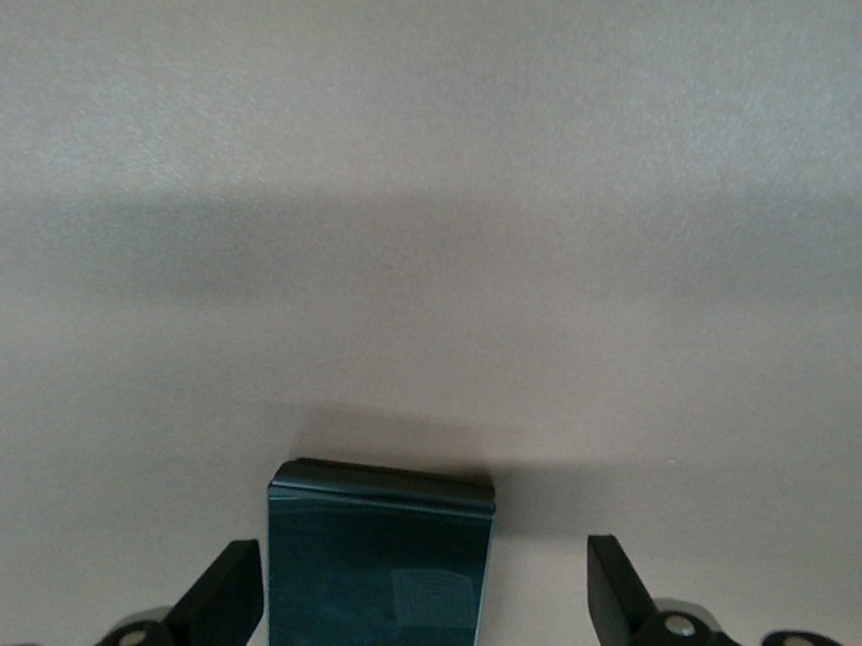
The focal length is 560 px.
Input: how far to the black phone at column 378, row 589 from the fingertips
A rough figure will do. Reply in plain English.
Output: Distance from the fingertips to the black phone at column 378, row 589: 28 millimetres.
